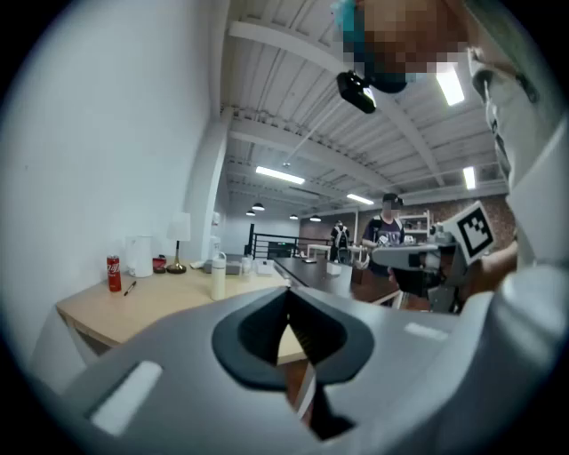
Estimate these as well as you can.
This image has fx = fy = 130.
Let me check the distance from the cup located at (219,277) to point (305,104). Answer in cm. Estimated: 234.6 cm.
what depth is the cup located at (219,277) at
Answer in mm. It's about 503 mm away.
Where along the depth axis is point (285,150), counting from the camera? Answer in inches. It's about 91.8 in away.
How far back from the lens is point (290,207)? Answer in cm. Its depth is about 544.1 cm.
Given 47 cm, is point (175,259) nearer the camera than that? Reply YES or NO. NO
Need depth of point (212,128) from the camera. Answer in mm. Maybe 1538 mm.
